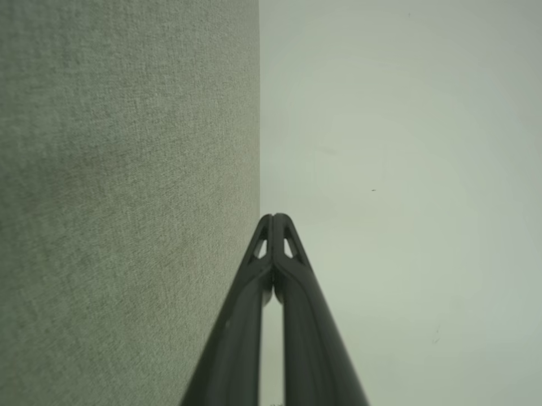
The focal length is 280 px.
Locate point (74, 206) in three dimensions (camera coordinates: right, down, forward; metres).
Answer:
(-0.080, 0.001, 0.108)

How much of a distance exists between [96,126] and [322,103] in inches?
17.26

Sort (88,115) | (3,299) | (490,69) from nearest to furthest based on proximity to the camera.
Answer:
(3,299) → (88,115) → (490,69)

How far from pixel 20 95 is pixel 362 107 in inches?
18.99

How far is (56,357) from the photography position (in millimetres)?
108

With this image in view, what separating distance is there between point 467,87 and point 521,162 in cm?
16.3

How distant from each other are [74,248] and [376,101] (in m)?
0.490

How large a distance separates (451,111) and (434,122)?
0.101ft

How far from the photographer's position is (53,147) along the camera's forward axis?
0.313ft

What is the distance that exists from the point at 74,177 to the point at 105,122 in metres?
0.028

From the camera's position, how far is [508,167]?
458 millimetres

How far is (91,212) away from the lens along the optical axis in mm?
116

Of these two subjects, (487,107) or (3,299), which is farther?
(487,107)

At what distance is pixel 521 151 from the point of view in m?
0.449

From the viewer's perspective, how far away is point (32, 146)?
0.290 ft

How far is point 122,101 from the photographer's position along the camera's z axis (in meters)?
0.125

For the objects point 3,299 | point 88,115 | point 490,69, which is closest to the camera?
point 3,299

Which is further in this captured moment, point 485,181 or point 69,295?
point 485,181

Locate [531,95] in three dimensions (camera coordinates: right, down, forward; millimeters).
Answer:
(424, -177, 429)

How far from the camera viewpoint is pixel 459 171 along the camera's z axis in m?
0.472

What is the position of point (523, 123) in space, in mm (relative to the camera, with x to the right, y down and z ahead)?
(419, -133, 439)

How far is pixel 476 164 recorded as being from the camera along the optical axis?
46.6 cm

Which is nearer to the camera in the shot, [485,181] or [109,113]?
[109,113]
